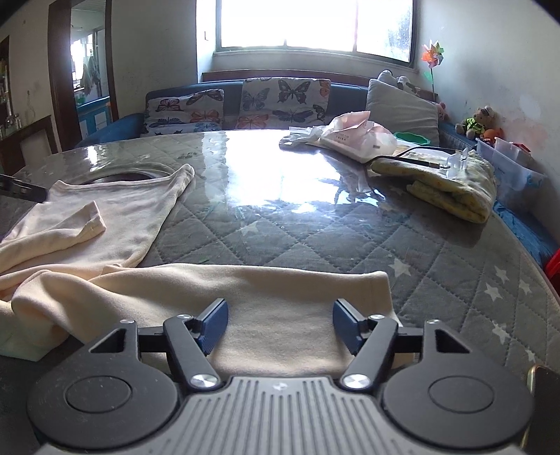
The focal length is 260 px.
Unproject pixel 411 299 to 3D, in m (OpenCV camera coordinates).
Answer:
(0.102, 0.045, 0.182)

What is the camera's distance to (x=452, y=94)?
1.563 meters

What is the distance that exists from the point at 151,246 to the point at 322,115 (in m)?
1.725

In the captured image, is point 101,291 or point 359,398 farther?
point 101,291

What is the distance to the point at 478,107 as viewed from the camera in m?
1.304

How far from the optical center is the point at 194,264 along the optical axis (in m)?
0.190

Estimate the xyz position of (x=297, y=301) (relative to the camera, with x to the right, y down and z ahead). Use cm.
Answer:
(1.2, 4.0, 17.3)

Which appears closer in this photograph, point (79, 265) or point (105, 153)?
point (79, 265)

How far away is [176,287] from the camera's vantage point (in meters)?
0.150

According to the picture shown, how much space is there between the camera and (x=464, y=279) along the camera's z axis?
0.197m

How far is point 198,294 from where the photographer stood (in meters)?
0.152

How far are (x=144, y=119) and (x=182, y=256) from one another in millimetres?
1899

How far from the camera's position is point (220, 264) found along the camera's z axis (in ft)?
0.689

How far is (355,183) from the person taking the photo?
0.339 m

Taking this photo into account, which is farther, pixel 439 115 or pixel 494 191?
pixel 439 115

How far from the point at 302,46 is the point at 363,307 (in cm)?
282.0

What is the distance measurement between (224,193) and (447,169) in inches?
11.58

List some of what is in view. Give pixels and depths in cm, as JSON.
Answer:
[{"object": "pink-and-white bag", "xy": [354, 135], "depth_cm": 39.0}, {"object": "folded yellow blanket", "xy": [452, 186], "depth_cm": 27.1}]
